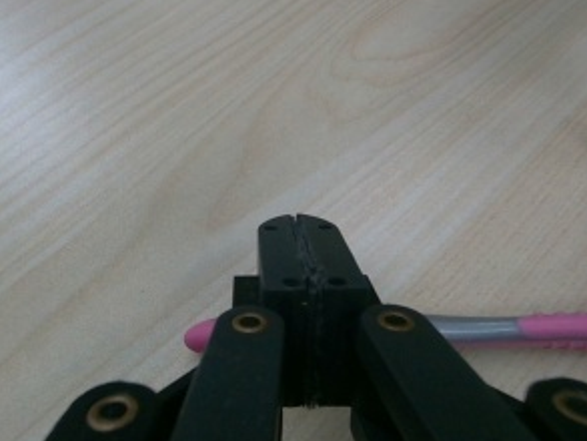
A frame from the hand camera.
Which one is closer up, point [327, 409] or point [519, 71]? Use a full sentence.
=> Of the two, point [327, 409] and point [519, 71], the one nearest the camera is point [327, 409].
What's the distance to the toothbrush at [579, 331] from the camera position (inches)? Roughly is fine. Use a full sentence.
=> Looking through the camera, the toothbrush at [579, 331] is about 4 inches away.
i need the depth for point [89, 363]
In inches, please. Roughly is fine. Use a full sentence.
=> The camera is separated from point [89, 363] by 5 inches.
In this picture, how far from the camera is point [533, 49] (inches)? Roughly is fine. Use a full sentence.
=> The z-distance from the camera to point [533, 49] is 7 inches.
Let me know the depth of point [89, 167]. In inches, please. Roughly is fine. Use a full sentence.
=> Point [89, 167] sits 6 inches from the camera.
